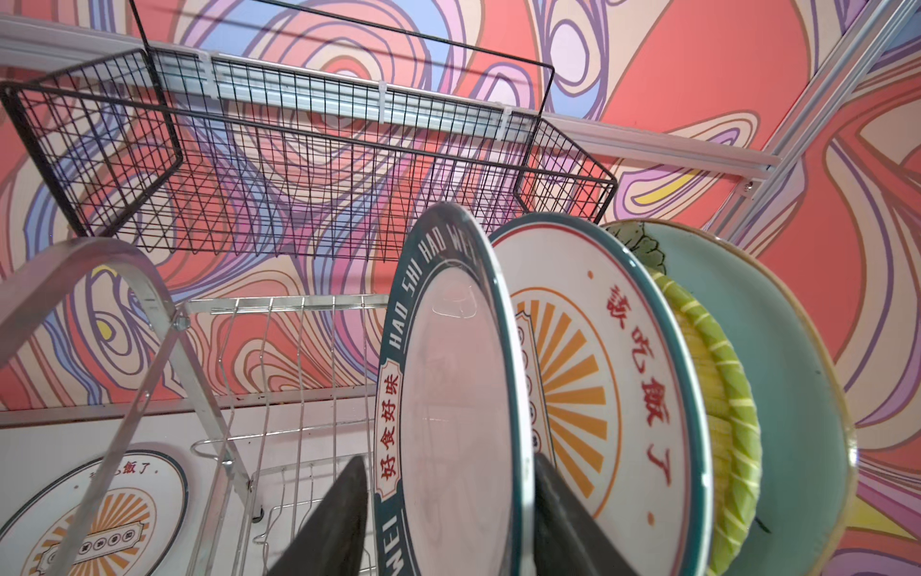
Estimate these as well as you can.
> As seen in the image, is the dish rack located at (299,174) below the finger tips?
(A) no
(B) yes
(A) no
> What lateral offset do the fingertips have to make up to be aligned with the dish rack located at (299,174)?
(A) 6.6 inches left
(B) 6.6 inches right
(A) 6.6 inches left
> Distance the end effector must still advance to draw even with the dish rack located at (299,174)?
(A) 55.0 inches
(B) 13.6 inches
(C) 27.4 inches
(B) 13.6 inches
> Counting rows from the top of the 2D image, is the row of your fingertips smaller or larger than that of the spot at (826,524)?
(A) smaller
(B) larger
(A) smaller
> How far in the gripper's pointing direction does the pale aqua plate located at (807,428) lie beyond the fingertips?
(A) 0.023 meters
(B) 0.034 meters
(A) 0.023 meters
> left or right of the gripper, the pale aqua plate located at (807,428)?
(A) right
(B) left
(A) right
